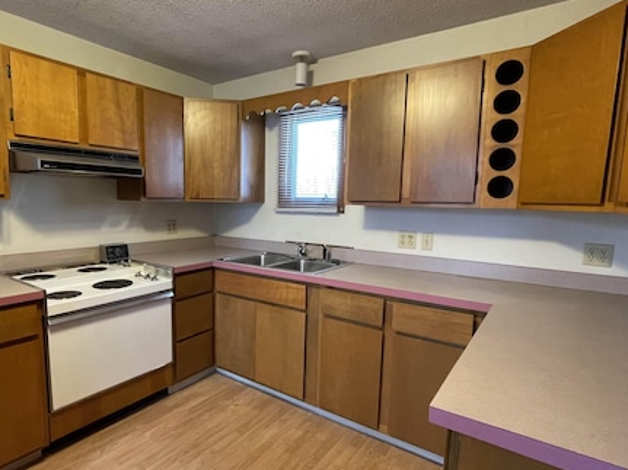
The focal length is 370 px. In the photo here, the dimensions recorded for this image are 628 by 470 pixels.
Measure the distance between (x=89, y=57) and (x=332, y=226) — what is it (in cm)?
207

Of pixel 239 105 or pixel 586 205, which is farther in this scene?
pixel 239 105

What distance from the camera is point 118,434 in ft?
6.57

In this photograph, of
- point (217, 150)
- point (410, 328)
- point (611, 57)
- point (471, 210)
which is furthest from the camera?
point (217, 150)

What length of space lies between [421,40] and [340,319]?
1.83m

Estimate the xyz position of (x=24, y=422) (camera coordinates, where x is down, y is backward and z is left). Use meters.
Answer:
(0.92, -1.65, 1.42)

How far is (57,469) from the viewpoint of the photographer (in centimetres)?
171

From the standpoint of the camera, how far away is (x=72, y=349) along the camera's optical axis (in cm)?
182

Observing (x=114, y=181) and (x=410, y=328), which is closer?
(x=410, y=328)

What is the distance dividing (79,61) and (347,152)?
6.17 ft

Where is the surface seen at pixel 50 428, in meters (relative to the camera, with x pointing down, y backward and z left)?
(1.00, -1.76, 1.37)

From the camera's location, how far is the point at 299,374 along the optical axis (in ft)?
7.85

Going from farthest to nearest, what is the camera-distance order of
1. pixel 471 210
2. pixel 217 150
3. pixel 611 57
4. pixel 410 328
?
pixel 217 150 → pixel 471 210 → pixel 410 328 → pixel 611 57

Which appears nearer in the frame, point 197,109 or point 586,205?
point 586,205

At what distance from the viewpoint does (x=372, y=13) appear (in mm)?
2180

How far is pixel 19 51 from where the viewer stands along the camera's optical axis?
71.9 inches

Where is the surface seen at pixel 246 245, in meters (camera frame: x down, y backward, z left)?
(0.10, -3.29, 0.62)

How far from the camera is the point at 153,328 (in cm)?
225

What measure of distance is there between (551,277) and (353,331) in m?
1.10

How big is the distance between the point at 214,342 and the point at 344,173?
62.4 inches

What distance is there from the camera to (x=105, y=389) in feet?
6.55

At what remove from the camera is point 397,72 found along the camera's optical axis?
2249 mm

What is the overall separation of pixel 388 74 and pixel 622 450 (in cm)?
202
